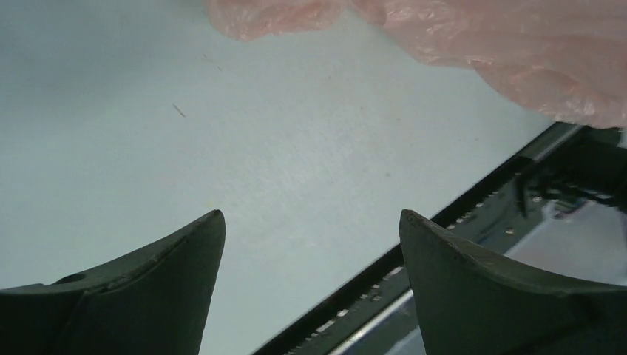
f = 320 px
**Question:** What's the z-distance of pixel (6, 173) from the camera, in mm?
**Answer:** about 188 millimeters

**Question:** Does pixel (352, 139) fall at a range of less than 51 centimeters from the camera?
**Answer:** yes

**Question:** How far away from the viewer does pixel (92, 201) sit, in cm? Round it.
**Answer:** about 21 centimeters

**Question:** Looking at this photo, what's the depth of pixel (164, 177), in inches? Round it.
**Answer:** about 9 inches

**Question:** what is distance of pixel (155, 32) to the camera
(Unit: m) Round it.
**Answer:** about 0.19 meters

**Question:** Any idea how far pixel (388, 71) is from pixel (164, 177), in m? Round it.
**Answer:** about 0.20 meters

